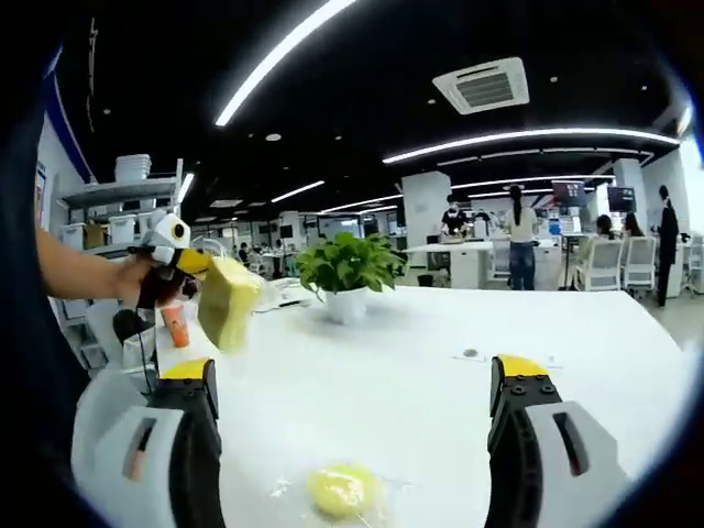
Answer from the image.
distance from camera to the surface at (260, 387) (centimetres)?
43.2
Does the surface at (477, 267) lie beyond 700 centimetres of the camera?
No.
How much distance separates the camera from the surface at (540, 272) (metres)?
2.186
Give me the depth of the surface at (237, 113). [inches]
86.5
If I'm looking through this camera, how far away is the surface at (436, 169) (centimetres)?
505.2
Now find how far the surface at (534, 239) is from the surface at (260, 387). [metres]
2.868
